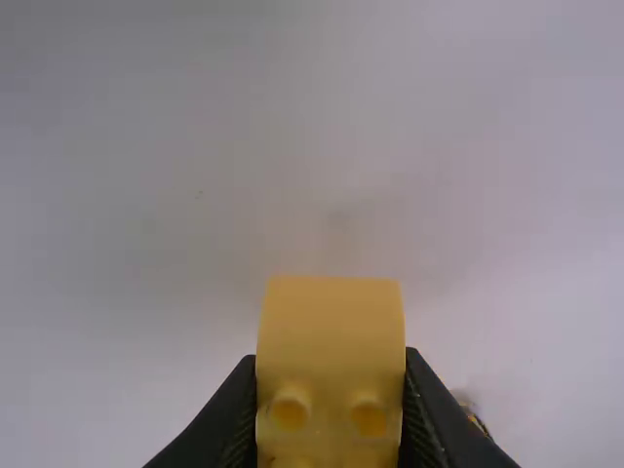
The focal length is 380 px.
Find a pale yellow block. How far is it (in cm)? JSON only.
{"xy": [330, 361], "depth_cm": 7.9}
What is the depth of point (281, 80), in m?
0.095
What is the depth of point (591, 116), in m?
0.120
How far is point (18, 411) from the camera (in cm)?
12.3
